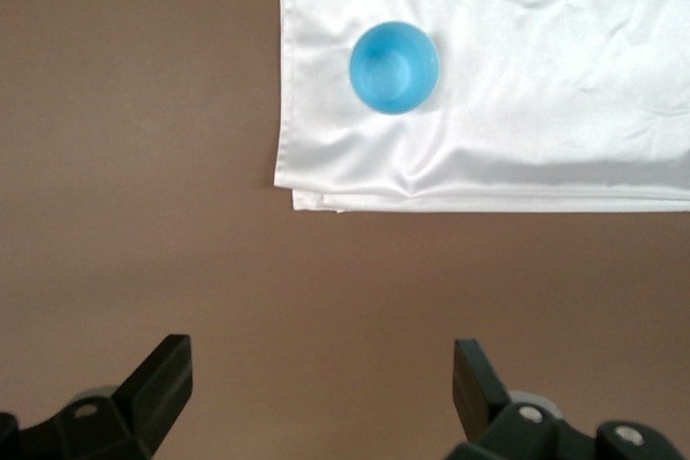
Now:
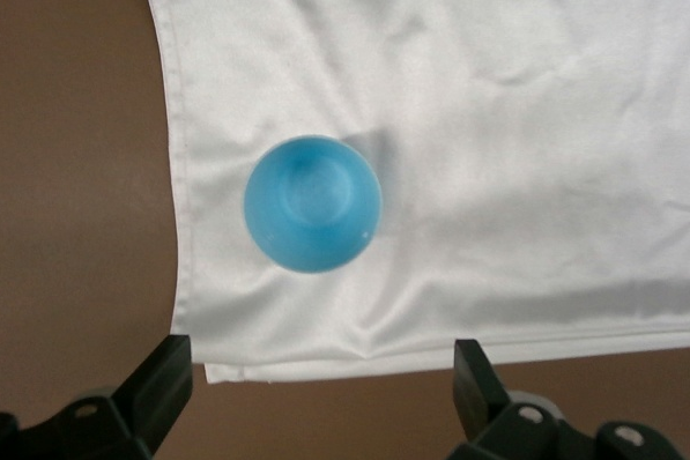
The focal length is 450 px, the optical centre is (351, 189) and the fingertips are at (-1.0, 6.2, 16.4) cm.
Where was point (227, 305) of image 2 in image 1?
[314, 151]
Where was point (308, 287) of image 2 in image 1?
[372, 142]
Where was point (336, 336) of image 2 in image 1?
[390, 179]
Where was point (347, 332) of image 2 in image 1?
[398, 177]
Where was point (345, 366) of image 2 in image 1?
[394, 202]
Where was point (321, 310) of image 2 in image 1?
[381, 159]
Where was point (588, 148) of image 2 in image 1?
[584, 60]
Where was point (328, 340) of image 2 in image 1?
[384, 181]
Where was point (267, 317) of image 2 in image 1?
[343, 160]
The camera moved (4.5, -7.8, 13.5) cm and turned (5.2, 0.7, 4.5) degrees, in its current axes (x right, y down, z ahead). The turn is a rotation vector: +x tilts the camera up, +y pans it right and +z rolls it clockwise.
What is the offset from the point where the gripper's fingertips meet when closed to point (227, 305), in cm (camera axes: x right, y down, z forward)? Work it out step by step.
Match in image 1: (314, 151)
Lens distortion: small
Corrected for the turn = (314, 151) rotated by (-5.2, -0.7, -4.5) degrees = (307, 195)
Shift in y = 195 − 305 = -110 px
Pixels from centre = 195 − 189 = 6 px
Depth = (focal length × move down − pixels from centre × move ahead) ÷ shift = (450 × (-7.8) − 6 × 13.5) ÷ (-110) = (-3510 − 81) ÷ (-110) = -3591 ÷ (-110) = 32.6 cm
Right of the camera ≈ -9.1 cm
Down from the camera ≈ 8.5 cm
Offset = (right, down, depth) − fingertips = (-9.1, 8.5, 32.6) − (-1.0, 6.2, 16.4) = (-8.1, 2.3, 16.2) cm
Between the fingers? no
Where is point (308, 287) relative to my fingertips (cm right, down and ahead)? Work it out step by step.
Match in image 1: (372, 142)
Lens distortion: small
Corrected for the turn = (372, 142) rotated by (-5.2, -0.7, -4.5) degrees = (364, 182)
Shift in y = 182 − 287 = -105 px
Pixels from centre = 182 − 189 = -7 px
Depth = (focal length × move down − pixels from centre × move ahead) ÷ shift = (450 × (-7.8) − (-7) × 13.5) ÷ (-105) = (-3510 − (-94.5)) ÷ (-105) = -3415.5 ÷ (-105) = 32.5 cm
Right of the camera = (x − centre x) × depth ÷ focal length = (308 − 351) × 32.5 ÷ 450 = -3.1 cm
Down from the camera = (y − centre y) × depth ÷ focal length = (287 − 189) × 32.5 ÷ 450 = 7.1 cm
Offset = (right, down, depth) − fingertips = (-3.1, 7.1, 32.5) − (-1.0, 6.2, 16.4) = (-2.1, 0.9, 16.1) cm
Between the fingers? no
